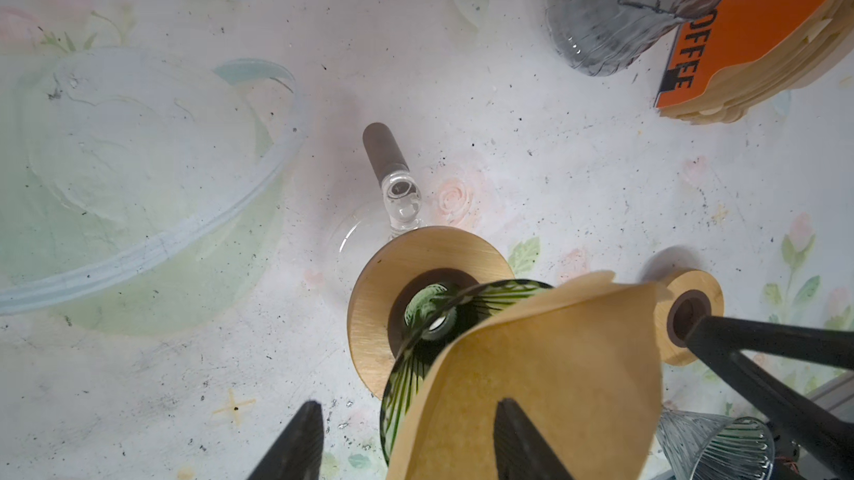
1. Of the two sideways gaps around the orange-carded filter pack, is the gap to the left border the larger one? Return JSON.
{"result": "yes"}
2. Which side should I shove the orange-carded filter pack from, left or right, so it slides out of the frame across the closer side edge? Return JSON.
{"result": "left"}
